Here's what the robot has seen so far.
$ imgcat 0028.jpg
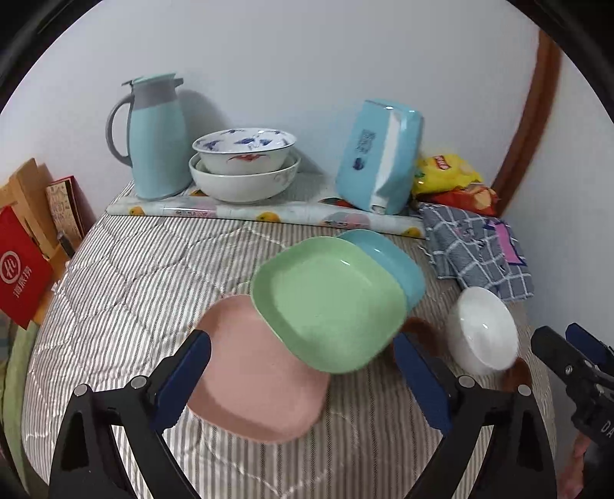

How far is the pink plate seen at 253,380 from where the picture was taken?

0.215 m

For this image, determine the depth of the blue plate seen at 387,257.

0.333 m

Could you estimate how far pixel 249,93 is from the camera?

0.363 m

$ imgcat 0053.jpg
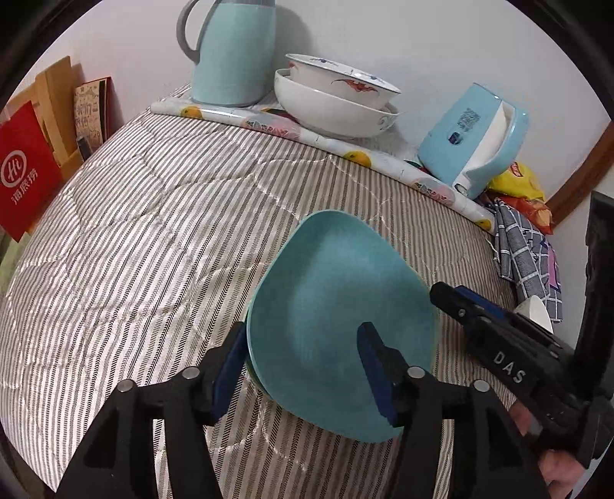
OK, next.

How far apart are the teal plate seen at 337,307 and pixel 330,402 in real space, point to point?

0.066 m

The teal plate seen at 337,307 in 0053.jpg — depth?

0.163 m

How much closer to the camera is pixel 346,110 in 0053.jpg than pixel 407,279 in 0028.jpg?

0.074 m

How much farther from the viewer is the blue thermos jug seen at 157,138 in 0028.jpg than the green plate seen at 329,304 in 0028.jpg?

0.049 m

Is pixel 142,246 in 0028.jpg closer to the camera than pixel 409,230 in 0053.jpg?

no

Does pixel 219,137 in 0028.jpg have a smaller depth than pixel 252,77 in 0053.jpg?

no

